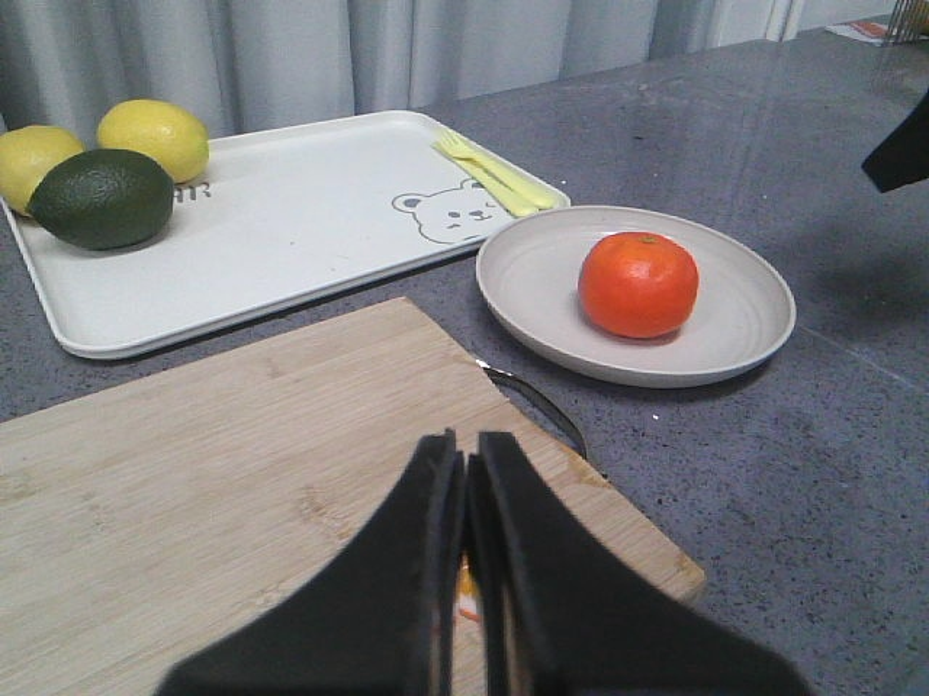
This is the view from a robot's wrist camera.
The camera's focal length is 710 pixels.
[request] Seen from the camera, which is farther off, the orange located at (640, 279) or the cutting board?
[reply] orange
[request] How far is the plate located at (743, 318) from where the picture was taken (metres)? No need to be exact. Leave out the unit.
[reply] 0.46
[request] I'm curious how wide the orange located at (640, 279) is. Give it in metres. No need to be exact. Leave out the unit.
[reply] 0.07
